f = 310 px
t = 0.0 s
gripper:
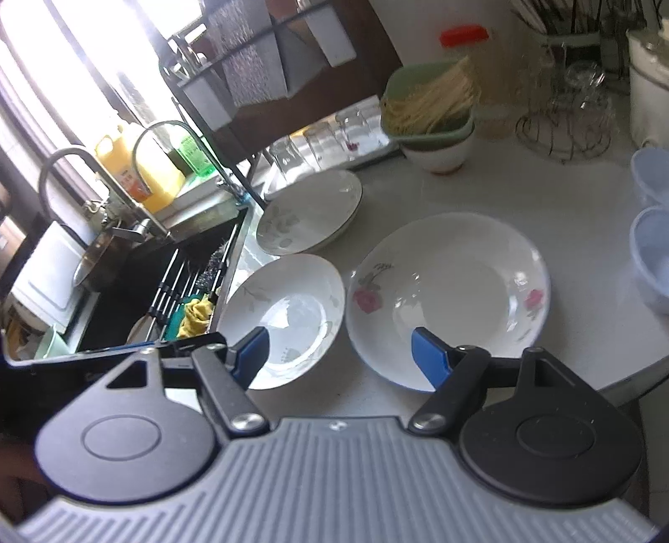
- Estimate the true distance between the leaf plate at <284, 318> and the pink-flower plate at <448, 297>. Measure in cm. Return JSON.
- {"value_cm": 20.4}
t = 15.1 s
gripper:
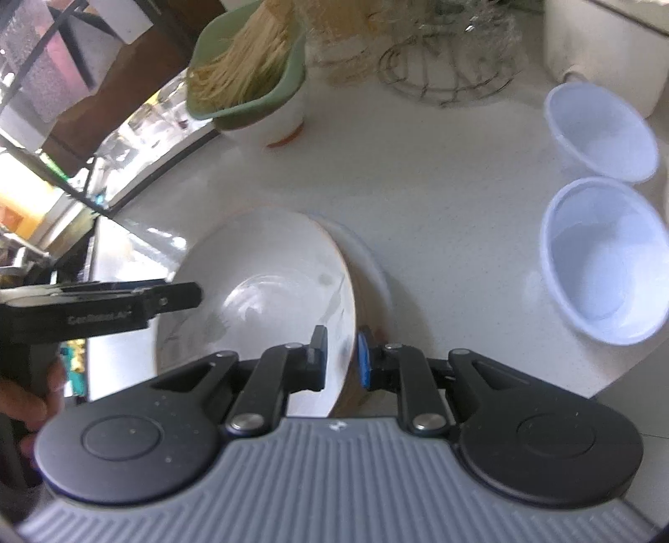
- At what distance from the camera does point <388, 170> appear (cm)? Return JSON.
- {"value_cm": 27.4}
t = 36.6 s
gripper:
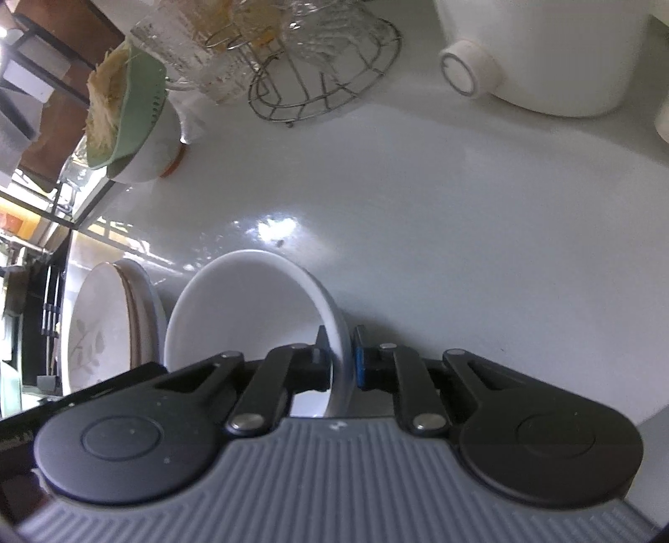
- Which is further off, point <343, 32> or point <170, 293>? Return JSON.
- {"value": "point <170, 293>"}
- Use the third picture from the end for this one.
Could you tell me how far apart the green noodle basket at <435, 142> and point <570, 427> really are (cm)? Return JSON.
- {"value_cm": 37.6}
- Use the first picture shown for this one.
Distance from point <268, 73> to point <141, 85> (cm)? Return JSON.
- {"value_cm": 57.1}
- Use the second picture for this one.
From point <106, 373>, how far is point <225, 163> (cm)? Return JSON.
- {"value_cm": 32.0}
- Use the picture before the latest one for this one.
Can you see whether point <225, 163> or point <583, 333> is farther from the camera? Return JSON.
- {"value": "point <225, 163>"}
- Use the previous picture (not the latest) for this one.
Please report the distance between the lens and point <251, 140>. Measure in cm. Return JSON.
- {"value_cm": 29.7}
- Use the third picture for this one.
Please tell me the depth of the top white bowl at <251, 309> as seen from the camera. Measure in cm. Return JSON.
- {"value_cm": 16.8}
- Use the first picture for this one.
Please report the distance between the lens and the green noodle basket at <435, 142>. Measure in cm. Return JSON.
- {"value_cm": 36.4}
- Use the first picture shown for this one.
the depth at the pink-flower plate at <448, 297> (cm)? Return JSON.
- {"value_cm": 30.5}
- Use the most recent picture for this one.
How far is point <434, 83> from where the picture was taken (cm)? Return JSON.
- {"value_cm": 21.0}
